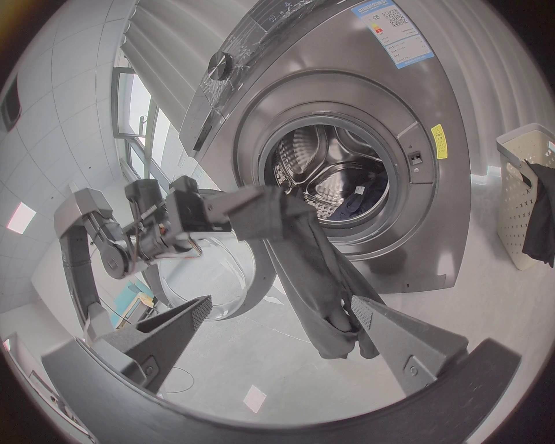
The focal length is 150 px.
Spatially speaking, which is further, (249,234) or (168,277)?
(168,277)

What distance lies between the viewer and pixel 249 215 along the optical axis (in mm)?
185

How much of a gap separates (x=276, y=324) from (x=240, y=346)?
0.23 metres

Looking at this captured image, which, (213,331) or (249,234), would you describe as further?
(213,331)

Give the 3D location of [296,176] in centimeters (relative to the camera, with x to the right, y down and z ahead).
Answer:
(8.2, -20.6, 65.9)

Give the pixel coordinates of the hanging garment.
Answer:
[321,271]

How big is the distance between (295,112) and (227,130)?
162mm

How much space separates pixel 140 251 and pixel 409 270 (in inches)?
23.95

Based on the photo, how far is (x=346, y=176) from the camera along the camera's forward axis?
54.7cm

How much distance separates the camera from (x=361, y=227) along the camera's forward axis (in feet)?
1.20

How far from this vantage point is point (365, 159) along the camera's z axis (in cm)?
46.6

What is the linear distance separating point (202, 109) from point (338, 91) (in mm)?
293

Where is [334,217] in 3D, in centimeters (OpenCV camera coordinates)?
(21.5, -1.6, 55.7)

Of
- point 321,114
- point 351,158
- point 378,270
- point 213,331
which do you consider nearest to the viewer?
point 321,114

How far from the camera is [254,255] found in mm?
441

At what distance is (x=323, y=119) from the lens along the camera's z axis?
211 millimetres

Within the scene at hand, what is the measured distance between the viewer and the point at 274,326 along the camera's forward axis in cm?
62.1

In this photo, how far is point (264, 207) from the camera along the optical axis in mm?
184
